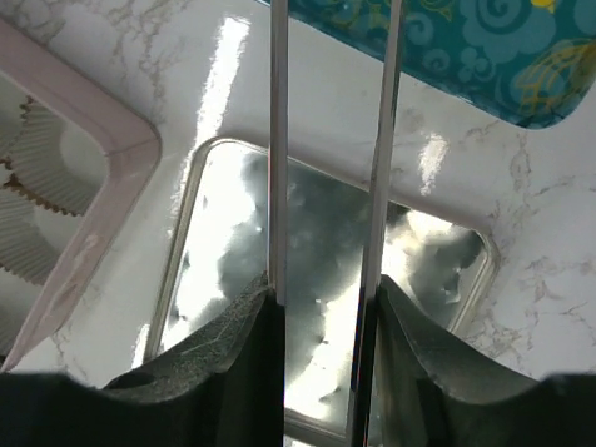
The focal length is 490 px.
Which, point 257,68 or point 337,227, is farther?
point 337,227

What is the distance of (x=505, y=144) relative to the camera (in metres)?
0.26

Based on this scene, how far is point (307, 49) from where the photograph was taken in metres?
0.26

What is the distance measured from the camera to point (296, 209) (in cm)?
29.4

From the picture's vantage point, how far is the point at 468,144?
265 mm

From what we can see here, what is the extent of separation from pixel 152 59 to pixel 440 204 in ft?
0.60

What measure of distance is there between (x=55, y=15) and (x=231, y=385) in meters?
0.28

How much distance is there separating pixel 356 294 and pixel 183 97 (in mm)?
157

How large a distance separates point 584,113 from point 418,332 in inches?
8.46

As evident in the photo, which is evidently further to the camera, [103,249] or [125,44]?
[103,249]

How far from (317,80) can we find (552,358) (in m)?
0.22

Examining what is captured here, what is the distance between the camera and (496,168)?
26.6 centimetres

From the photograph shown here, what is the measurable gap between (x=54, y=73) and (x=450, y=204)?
23.0cm

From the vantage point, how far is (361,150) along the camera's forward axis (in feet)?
0.91

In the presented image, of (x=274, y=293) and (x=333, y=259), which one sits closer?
(x=274, y=293)

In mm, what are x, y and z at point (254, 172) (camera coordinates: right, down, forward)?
(-25, -30, 291)

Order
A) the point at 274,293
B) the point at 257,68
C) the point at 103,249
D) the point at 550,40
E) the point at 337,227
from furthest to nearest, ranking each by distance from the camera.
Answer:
the point at 103,249 > the point at 337,227 > the point at 257,68 > the point at 550,40 > the point at 274,293

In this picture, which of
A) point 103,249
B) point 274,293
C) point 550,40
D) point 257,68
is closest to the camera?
point 274,293

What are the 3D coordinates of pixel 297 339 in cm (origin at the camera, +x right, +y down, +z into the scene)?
(0.0, 7.6, 32.4)

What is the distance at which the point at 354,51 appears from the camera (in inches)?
10.25

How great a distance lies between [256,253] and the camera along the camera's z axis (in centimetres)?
30.9

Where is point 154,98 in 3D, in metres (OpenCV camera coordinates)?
(-0.083, -0.073, 0.288)

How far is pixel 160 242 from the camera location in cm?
31.9
